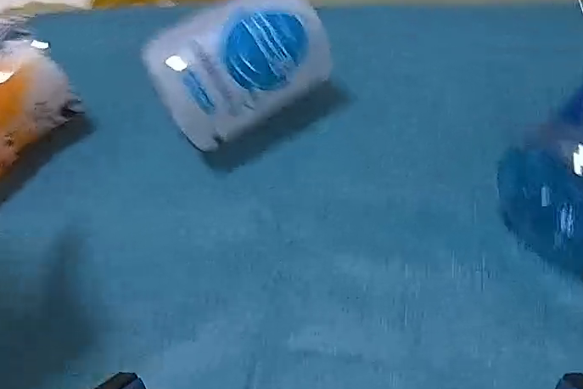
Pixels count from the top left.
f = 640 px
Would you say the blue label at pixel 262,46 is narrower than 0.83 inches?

no

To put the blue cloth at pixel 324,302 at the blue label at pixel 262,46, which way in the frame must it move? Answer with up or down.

up

